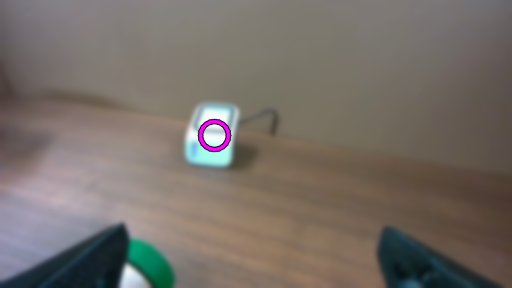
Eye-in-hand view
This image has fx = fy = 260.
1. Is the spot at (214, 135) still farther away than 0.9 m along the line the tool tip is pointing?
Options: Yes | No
No
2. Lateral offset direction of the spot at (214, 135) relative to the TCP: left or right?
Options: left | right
left
